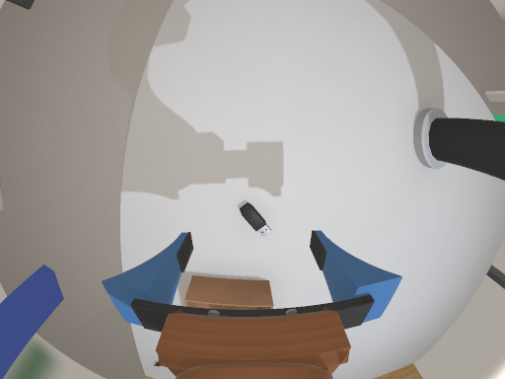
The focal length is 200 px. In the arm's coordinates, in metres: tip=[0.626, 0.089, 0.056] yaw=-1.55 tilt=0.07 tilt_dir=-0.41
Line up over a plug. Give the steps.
Plug: at (254, 219)
Spot straight below the gripper: (249, 213)
Error right in the picture ≈ 0.006 m
Error up in the picture ≈ -0.008 m
Picture right, in the arm's axes = (cos(yaw), sin(yaw)) = (cos(-1.55), sin(-1.55)) = (0.021, -1.000)
Picture up, in the arm's axes = (-sin(yaw), cos(yaw)) = (1.000, 0.021)
Move = error right × picture right + error up × picture up = 0.006 × (0.021, -1.000) + (-0.008) × (1.000, 0.021) = (-0.008, -0.006) m
Target = tip + move = (0.626, 0.089) + (-0.008, -0.006) = (0.618, 0.083) m
Length of the move = √((-0.008)² + (-0.006)²) = 0.010 m
Lined up to begin with (within 0.02 m)? 0.010 < 0.02, so yes
